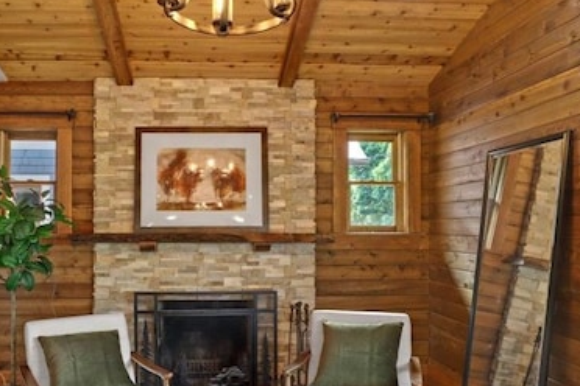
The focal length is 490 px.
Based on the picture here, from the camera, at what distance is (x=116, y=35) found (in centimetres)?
353

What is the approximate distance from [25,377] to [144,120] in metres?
2.39

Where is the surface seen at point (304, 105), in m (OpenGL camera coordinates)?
(0.10, 0.77, -4.41)

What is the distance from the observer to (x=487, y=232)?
3.64 m

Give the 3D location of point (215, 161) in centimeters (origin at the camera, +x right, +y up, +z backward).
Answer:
(-66, 27, -420)

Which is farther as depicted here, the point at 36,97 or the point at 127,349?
the point at 36,97

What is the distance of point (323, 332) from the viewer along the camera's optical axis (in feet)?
10.2

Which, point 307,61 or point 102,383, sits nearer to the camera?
point 102,383

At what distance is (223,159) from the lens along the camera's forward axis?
13.8 ft

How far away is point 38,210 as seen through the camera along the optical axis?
3152 millimetres

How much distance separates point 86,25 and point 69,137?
3.21 feet

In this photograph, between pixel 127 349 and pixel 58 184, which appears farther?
pixel 58 184

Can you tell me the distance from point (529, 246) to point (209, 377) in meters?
2.54

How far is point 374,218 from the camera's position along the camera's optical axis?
15.3ft

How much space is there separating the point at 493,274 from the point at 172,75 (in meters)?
2.93

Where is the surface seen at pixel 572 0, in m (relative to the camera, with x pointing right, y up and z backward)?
(1.56, 1.08, -3.11)

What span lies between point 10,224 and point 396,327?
255cm

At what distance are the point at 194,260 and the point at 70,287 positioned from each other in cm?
110

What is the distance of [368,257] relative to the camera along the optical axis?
4500mm

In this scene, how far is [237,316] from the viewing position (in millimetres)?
4039

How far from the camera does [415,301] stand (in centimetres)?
455
